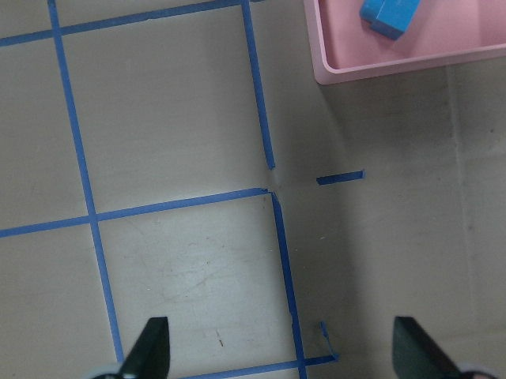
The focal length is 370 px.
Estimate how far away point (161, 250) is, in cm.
49.1
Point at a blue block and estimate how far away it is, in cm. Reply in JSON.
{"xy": [390, 17], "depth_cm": 43.1}
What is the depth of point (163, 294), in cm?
49.8
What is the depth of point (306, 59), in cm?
46.1
